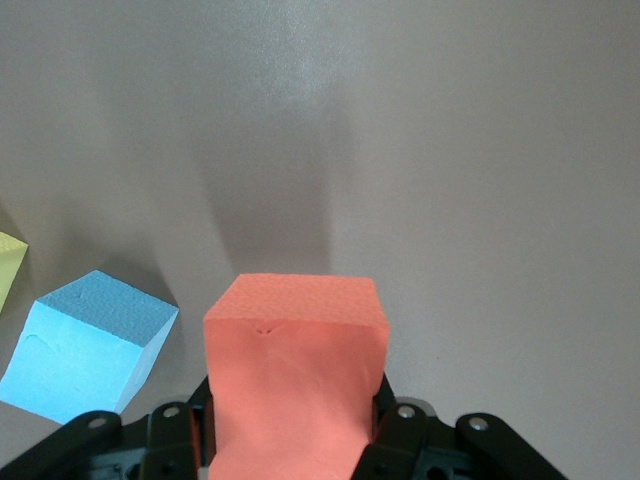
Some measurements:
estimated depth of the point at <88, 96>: 23 centimetres
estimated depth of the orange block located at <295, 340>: 12 centimetres
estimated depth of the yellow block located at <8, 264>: 24 centimetres
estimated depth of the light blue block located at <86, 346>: 20 centimetres
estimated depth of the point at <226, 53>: 23 centimetres
